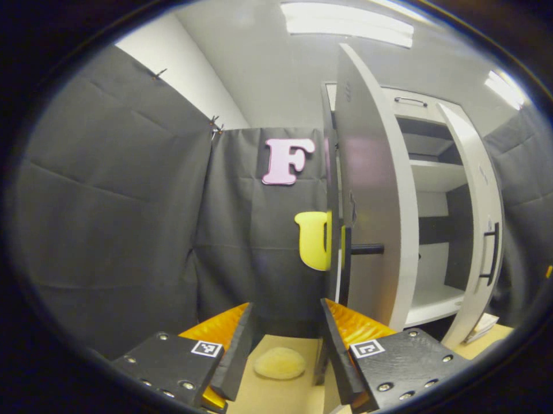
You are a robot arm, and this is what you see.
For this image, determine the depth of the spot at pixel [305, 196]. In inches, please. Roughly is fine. About 34 inches from the camera.
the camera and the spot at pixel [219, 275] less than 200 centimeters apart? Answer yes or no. Yes
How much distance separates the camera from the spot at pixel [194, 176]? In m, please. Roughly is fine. The depth is 0.93 meters.
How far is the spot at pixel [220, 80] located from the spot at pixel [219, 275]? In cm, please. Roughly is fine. Straight line: 241 centimeters.
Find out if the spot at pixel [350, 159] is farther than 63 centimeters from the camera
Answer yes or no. No
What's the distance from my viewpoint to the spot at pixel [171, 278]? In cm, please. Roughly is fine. 67 centimeters, roughly.
